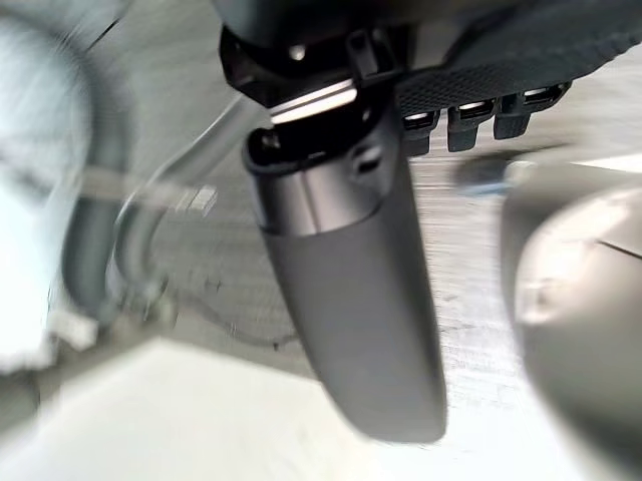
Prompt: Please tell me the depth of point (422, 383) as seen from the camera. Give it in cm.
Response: 6.3 centimeters.

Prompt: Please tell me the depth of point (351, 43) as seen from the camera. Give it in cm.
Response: 4.2 centimeters.

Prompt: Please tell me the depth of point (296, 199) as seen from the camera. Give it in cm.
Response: 4.5 centimeters.

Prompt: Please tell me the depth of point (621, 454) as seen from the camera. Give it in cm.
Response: 14.8 centimeters.

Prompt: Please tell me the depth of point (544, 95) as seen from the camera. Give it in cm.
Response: 9.5 centimeters.

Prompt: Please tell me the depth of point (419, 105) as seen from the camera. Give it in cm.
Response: 6.8 centimeters.

